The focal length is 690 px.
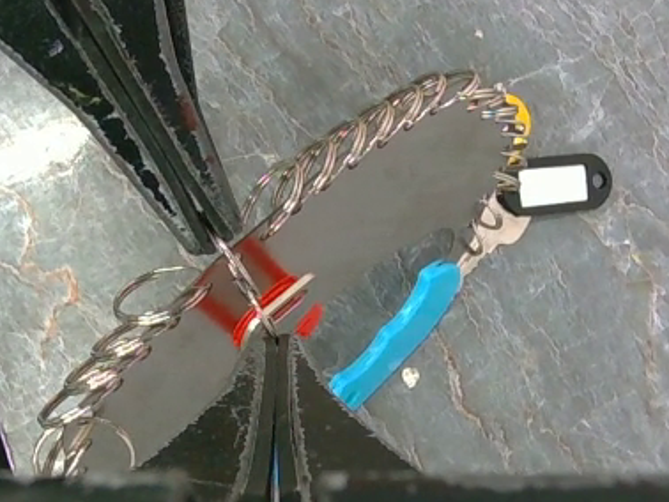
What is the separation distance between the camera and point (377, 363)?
248 millimetres

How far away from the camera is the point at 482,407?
0.876 ft

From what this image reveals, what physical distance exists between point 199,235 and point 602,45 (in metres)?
0.213

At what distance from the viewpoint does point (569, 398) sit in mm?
272

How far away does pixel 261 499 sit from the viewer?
7.0 cm

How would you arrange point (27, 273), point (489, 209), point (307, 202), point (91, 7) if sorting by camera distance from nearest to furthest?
point (91, 7)
point (307, 202)
point (27, 273)
point (489, 209)

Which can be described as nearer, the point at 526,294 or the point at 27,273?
the point at 27,273

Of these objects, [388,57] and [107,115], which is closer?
[107,115]

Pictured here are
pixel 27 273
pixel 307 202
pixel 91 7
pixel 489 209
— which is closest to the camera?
pixel 91 7

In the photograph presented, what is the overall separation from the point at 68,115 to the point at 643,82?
22.5 cm

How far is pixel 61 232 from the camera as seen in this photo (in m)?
0.248

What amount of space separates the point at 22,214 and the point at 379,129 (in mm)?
140

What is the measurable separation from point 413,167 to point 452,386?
9.7 cm

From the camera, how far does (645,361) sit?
27.8 cm

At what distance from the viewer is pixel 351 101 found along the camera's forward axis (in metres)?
0.266

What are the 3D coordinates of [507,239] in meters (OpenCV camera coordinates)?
(0.066, -0.004, 0.271)

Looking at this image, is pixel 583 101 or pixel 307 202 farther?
pixel 583 101

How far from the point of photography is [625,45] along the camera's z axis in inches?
11.18

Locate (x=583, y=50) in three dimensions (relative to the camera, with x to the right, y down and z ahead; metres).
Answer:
(0.098, -0.080, 0.281)

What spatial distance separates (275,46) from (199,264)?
3.45 inches

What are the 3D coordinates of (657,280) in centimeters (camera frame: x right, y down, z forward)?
(12.7, 1.2, 28.0)

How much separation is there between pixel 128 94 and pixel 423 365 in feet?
0.586

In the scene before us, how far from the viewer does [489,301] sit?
0.885 feet
